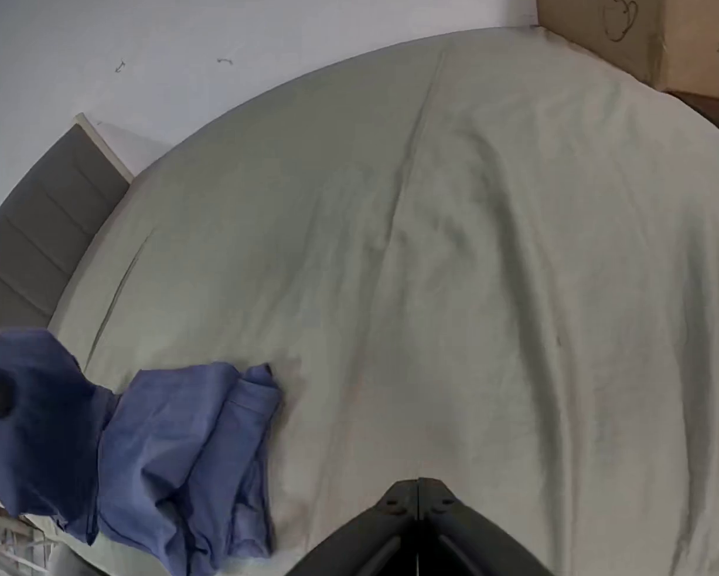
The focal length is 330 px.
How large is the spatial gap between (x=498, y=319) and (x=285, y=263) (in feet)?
0.666

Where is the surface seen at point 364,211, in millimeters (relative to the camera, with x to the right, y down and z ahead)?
(4, -74, 318)

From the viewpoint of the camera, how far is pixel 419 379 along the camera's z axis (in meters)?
0.196

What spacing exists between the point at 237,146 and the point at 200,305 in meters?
0.440

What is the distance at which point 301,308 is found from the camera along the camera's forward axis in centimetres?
27.1

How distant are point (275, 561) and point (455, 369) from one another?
0.557 ft

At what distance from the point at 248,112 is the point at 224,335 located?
2.539 ft

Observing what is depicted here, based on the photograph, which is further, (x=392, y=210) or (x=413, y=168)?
(x=413, y=168)

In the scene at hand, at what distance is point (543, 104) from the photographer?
1.160 feet

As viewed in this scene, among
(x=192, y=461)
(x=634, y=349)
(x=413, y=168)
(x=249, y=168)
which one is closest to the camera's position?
(x=634, y=349)

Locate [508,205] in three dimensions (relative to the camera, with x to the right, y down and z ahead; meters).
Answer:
(0.120, -0.072, 0.255)

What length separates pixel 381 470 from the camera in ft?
0.562

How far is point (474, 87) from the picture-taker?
1.436 ft

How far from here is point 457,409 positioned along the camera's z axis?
0.175 m

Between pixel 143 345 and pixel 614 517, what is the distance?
18.21 inches

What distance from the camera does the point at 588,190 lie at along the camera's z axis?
239 millimetres

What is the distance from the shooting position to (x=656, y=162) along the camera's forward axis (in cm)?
23.6

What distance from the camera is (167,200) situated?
639mm

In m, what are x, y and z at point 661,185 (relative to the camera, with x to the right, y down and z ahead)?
(0.271, -0.113, 0.217)

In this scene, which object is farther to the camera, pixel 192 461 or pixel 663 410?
pixel 192 461

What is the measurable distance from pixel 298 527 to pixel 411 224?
0.244 meters

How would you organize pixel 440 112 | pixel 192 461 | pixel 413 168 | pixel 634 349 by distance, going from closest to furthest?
pixel 634 349 → pixel 192 461 → pixel 413 168 → pixel 440 112
